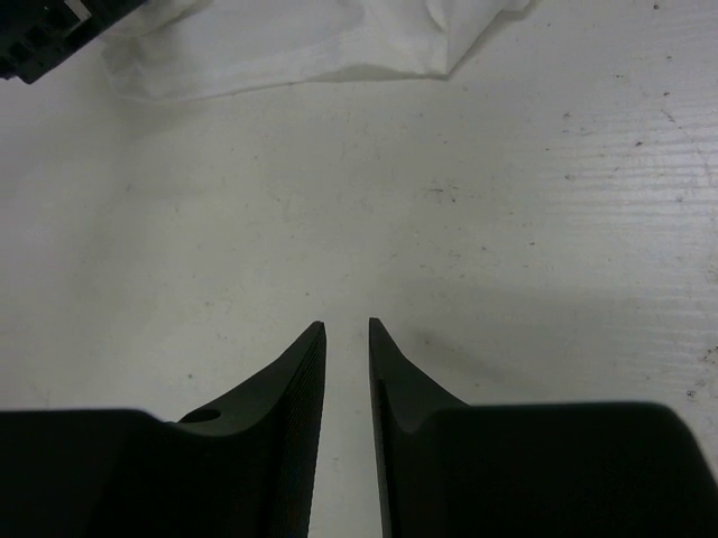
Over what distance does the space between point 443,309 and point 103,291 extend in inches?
10.12

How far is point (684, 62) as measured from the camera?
0.486 feet

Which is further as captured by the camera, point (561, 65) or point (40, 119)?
point (40, 119)

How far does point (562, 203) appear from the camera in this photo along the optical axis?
0.168 m

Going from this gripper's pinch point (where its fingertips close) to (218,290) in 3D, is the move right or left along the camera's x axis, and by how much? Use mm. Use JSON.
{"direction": "left", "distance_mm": 79}

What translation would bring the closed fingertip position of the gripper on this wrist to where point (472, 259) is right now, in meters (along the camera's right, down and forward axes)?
(0.052, -0.025, 0.036)

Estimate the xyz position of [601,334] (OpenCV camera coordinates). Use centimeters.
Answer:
(8.9, 2.3, 16.2)

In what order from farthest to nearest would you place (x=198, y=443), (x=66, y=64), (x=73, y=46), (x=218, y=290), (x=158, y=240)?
(x=66, y=64), (x=158, y=240), (x=218, y=290), (x=73, y=46), (x=198, y=443)

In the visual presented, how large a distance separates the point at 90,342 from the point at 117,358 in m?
0.035

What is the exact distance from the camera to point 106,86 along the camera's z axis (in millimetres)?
314

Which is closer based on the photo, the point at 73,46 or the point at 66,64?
the point at 73,46

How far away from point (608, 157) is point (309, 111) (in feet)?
0.460

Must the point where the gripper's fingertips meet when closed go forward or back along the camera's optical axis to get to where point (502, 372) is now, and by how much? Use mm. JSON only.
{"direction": "forward", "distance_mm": 31}

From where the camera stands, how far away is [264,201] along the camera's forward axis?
0.242 m

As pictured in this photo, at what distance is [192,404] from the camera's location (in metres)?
0.274

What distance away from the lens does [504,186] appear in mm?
178

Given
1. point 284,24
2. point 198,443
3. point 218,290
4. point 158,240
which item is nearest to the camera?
point 198,443

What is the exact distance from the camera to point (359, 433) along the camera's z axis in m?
0.215

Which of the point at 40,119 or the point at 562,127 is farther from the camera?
the point at 40,119

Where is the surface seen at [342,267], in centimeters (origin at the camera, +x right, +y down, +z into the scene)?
(-0.9, -0.3, 21.7)

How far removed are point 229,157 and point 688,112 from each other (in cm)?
21.5

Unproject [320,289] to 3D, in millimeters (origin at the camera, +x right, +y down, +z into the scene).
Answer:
(-21, 8, 224)

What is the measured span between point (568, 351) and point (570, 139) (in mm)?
81

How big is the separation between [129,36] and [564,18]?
27.6 centimetres

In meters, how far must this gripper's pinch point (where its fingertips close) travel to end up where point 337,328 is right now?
0.071

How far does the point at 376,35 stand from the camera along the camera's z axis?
206 mm

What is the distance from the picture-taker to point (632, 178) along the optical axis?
15.6 cm
